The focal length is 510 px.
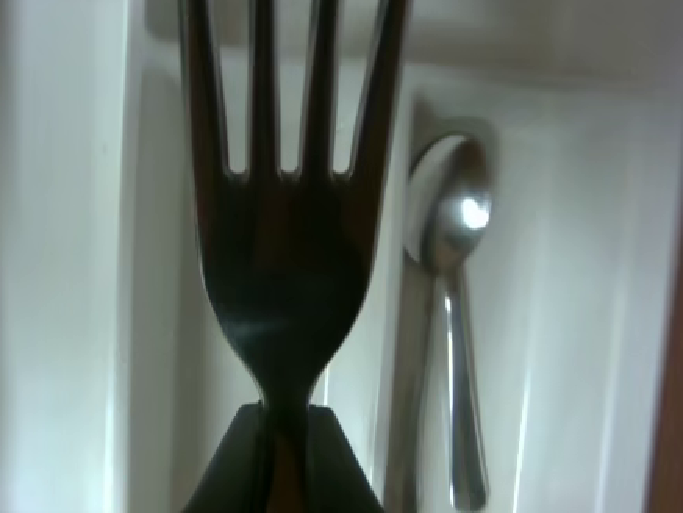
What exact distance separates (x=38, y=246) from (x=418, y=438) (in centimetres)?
20.7

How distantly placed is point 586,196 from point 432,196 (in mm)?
68

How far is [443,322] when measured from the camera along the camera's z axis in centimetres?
25.9

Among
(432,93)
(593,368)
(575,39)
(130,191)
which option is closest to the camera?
(130,191)

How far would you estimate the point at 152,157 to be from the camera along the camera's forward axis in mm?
200

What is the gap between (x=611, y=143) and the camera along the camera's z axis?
22.5cm

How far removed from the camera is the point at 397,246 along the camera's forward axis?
24.0cm

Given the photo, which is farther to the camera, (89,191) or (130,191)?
(89,191)

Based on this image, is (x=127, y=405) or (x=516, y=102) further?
(x=516, y=102)

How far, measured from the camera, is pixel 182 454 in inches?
9.44

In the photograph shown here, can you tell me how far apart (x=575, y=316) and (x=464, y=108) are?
0.106 meters

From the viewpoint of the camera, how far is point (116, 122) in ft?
0.716

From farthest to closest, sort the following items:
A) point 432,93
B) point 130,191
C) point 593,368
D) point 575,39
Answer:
point 575,39 > point 593,368 > point 432,93 > point 130,191

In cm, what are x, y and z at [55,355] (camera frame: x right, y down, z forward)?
(-13.5, 4.7, 22.5)

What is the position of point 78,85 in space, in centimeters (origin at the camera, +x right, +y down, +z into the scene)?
(-11.9, -7.8, 21.5)

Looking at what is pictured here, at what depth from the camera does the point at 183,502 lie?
24.0cm

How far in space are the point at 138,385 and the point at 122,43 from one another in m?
0.151

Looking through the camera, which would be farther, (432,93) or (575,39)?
(575,39)

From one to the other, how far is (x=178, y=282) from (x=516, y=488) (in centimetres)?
19.8

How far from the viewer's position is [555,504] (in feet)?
0.822

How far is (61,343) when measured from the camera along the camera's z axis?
0.737 ft

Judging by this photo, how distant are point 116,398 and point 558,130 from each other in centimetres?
22.2

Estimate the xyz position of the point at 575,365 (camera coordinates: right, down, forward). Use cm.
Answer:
(10.4, 4.9, 24.2)
